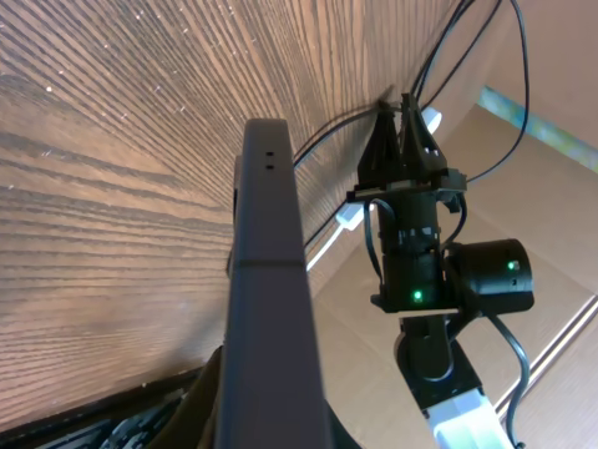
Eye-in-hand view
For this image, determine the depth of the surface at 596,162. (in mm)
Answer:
904
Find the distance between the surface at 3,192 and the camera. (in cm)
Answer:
14.3
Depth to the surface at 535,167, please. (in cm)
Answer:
93.4
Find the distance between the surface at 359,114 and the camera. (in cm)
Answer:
38.4
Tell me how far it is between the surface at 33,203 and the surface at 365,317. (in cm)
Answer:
85.9
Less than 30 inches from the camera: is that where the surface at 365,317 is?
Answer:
No
